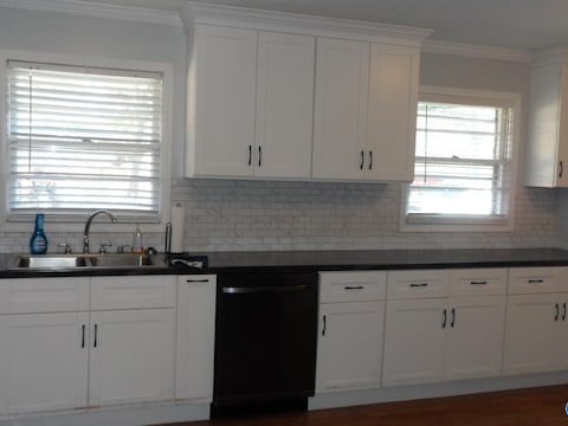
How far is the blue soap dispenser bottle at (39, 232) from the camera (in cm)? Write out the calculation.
Endpoints: (38, 213), (38, 254)
Actual size ≈ 25.0 cm
Size in pixels = 254 - 213 = 41 px
Focal length ≈ 600 px
Depth = focal length * actual size / size in pixels = 600 * 25.0 / 41 = 365.9 cm
